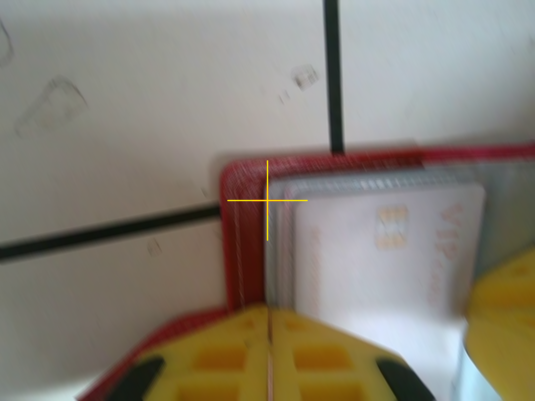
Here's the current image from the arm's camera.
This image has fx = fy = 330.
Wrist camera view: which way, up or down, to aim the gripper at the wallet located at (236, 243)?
Up

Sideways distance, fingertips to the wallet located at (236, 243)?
Left 0.01 m

